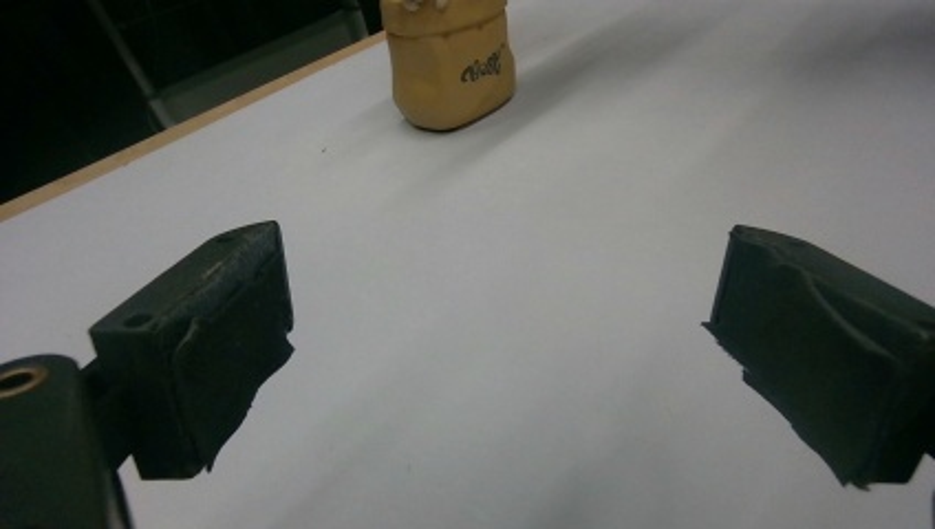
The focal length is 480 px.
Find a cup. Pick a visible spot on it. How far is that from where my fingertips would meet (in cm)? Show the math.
Where the fingertips would meet: pixel (510, 273), depth ≈ 11.2 cm
Cup: pixel (448, 60), depth ≈ 28.3 cm
Forward = object depth − fingertip depth = 28.3 − 11.2 = 17.1 cm
Right of the fingertips ≈ -2.1 cm
Down from the fingertips ≈ -12.3 cm
Straight-line distance = √(forward² + right² + down²) = √(17.1² + (-2.1)² + (-12.3)²) = 21.2 cm
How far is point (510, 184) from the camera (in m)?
0.259
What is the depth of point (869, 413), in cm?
6.4
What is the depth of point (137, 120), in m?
1.423
